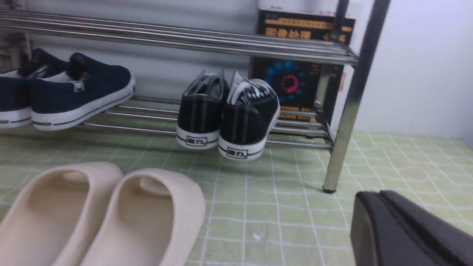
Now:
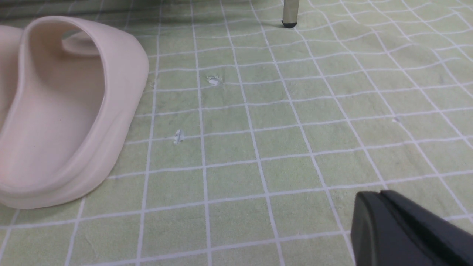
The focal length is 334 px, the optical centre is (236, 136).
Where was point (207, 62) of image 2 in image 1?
[253, 215]
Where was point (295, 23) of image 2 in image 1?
[334, 190]
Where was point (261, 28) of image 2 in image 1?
[304, 189]
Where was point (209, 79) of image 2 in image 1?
[253, 234]
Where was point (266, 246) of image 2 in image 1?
out of view
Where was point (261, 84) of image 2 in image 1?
[299, 247]
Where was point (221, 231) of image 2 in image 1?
out of view
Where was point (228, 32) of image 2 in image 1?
[275, 188]
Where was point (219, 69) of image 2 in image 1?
[263, 224]
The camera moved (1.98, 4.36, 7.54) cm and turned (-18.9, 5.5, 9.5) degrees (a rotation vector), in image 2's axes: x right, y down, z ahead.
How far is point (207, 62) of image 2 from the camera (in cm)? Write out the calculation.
Match in image 1: (253, 215)
Lens distortion: small
With the camera's turn undone = (253, 215) rotated by (18.9, -5.5, -9.5) degrees = (224, 103)
Shift in y = 103 - 62 = 41 px
Pixels from centre = 103 - 136 = -33 px
Depth = (focal length * move down - pixels from centre * move ahead) / shift = (334 * 4.36 - (-33) * 7.54) / 41 = (1456.24 - (-248.82)) / 41 = 1705.06 / 41 = 41.6 cm
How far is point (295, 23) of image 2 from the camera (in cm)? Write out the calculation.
Match in image 1: (334, 190)
Lens distortion: small
With the camera's turn undone = (334, 190) rotated by (18.9, -5.5, -9.5) degrees = (299, 65)
Shift in y = 65 - 23 = 42 px
Pixels from centre = 65 - 136 = -71 px
Depth = (focal length * move down - pixels from centre * move ahead) / shift = (334 * 4.36 - (-71) * 7.54) / 42 = (1456.24 - (-535.34)) / 42 = 1991.58 / 42 = 47.4 cm
